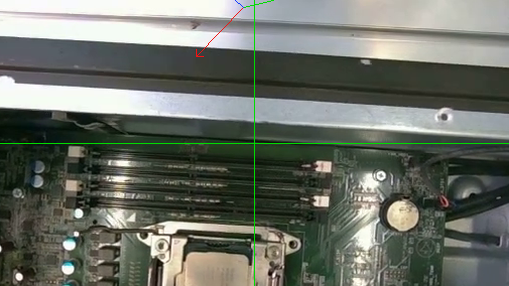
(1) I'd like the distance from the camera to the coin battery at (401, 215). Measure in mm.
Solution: 249
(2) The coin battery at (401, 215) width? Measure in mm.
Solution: 24
